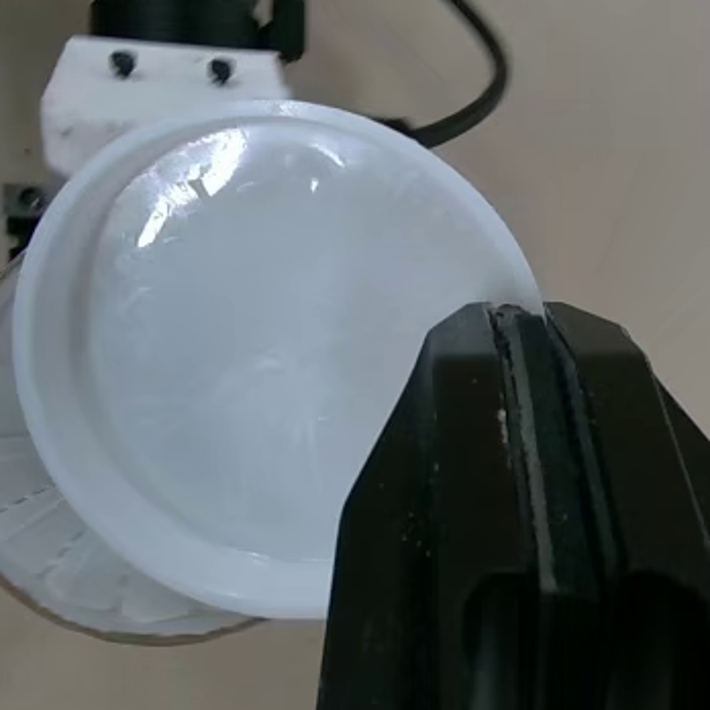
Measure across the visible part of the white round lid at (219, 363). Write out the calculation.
Real size ≈ 6.5 cm
Edges: (100, 534), (385, 128)
Size in pixels = √((385 − 100)² + (534 − 128)²) = 496 px
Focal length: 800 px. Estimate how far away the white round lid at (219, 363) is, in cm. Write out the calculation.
Distance = focal length × real size ÷ size in pixels = 800 × 6.5 ÷ 496 = 10.5 cm
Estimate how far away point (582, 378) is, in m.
0.072
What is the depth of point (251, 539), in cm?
10.9
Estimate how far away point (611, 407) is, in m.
0.069
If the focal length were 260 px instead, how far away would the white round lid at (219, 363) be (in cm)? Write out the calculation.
Distance = focal length × real size ÷ size in pixels = 260 × 6.5 ÷ 496 = 3.4 cm
